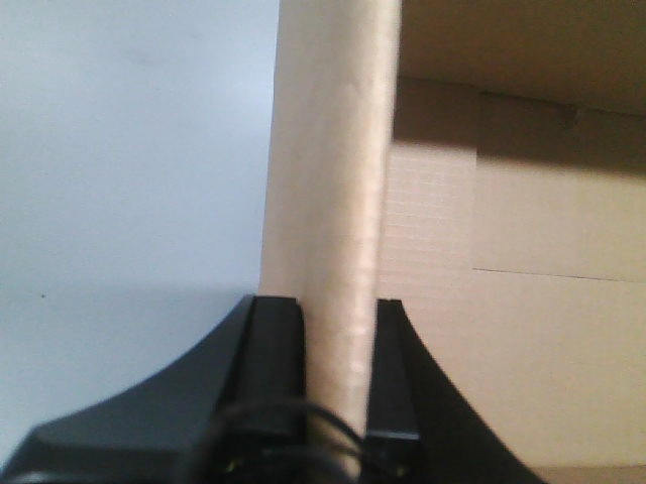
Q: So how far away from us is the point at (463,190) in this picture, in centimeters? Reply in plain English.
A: Relative to the camera, the point at (463,190) sits at a depth of 34.0 centimeters.
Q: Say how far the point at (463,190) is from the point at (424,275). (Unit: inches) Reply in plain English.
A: A string stretched from the point at (463,190) to the point at (424,275) would measure 2.6 inches.
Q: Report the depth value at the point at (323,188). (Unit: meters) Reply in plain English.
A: From the lens, the point at (323,188) is about 0.103 meters away.
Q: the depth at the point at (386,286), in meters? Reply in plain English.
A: In this image, the depth of the point at (386,286) is roughly 0.329 meters.
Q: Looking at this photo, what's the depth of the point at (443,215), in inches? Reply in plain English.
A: The z-distance from the camera to the point at (443,215) is 13.1 inches.
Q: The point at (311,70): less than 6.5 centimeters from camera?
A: No
